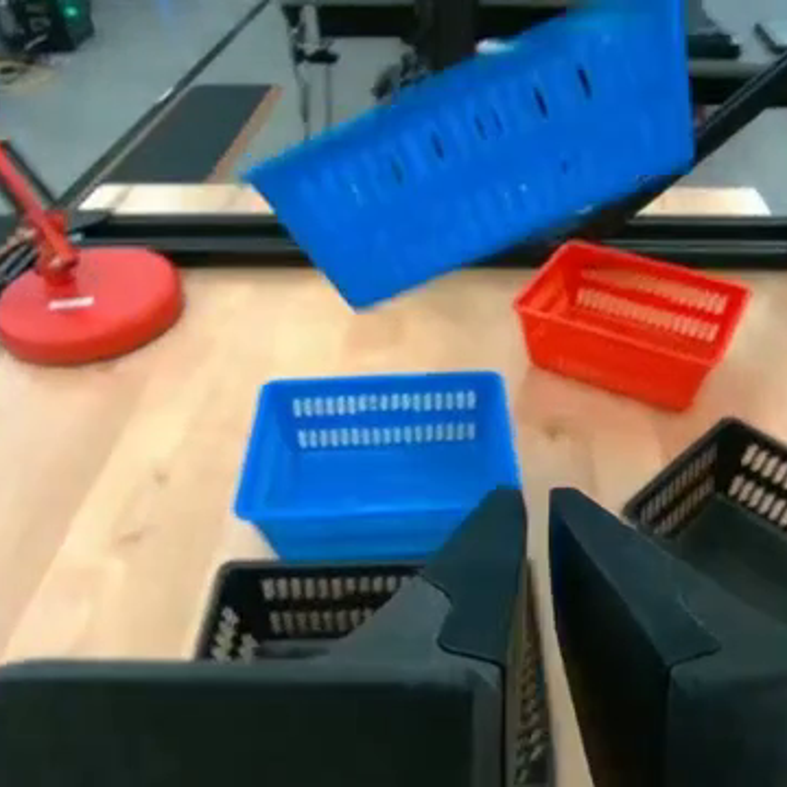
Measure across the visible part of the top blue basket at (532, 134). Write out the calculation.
True size ≈ 13.4 cm
Edge pixels: (301, 247), (684, 64)
Size in the image = √((684 − 301)² + (247 − 64)²) = 424 px
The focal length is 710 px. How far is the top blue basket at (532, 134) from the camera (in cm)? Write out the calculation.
Distance = focal length × true size ÷ size in the image = 710 × 13.4 ÷ 424 = 22.4 cm
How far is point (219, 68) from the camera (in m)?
3.761
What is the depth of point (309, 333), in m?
0.587
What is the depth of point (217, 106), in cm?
333.5
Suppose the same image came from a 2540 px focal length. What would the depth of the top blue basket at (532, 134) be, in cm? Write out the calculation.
Distance = focal length × true size ÷ size in the image = 2540 × 13.4 ÷ 424 = 80.3 cm
